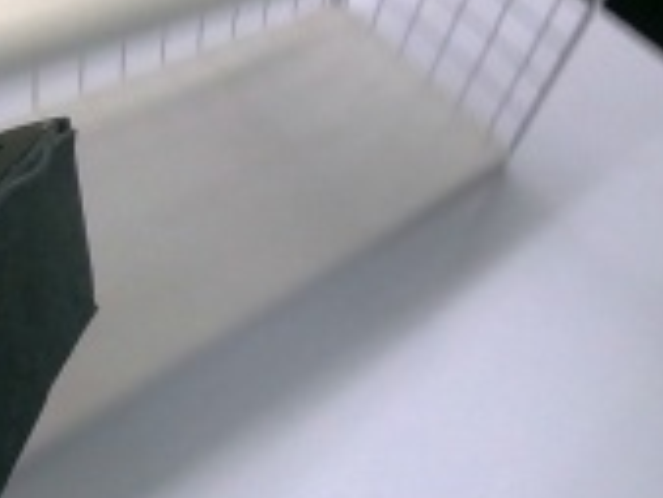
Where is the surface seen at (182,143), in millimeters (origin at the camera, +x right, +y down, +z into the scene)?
(-75, -54, 427)

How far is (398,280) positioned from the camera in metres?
0.428

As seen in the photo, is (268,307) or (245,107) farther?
(245,107)

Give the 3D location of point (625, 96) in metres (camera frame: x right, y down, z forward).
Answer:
(0.203, -0.106, 0.580)

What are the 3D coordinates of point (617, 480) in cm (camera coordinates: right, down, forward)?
(12.9, 10.4, 38.9)

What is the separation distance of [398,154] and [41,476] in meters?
0.243

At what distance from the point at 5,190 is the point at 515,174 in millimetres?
440

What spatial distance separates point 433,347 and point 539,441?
6.4 cm

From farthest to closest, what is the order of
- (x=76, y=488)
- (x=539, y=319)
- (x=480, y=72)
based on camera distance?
(x=480, y=72) > (x=539, y=319) > (x=76, y=488)

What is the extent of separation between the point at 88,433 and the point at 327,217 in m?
0.153

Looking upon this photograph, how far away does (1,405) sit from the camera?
0.085m

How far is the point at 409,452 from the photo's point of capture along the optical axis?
371 millimetres

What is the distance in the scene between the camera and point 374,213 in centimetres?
43.2

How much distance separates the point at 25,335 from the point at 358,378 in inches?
11.98

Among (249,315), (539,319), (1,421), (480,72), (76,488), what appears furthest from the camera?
(480,72)

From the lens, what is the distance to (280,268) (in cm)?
39.7

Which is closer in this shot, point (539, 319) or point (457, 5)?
point (539, 319)

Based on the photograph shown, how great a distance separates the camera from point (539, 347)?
0.424 m

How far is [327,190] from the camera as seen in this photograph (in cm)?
43.3

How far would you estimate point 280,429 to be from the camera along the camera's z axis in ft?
1.185

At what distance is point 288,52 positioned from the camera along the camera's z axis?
0.492m

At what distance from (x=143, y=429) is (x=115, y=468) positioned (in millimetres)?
19

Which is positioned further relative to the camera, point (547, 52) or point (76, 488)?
point (547, 52)
